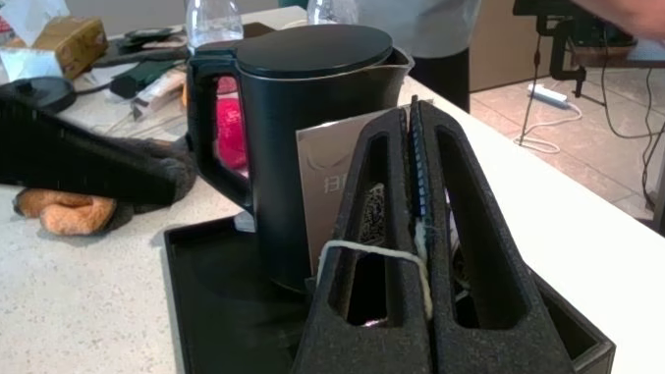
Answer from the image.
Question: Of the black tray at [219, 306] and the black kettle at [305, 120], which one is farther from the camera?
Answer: I think the black tray.

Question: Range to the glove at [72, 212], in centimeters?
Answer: About 61.0 centimeters from the camera.

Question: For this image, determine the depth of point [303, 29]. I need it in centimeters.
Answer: Somewhere near 51.5 centimeters.

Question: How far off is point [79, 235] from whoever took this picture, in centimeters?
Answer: 62.6 centimeters or so.

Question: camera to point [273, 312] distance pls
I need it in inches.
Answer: It's 19.9 inches away.

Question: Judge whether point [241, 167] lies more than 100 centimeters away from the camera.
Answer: no

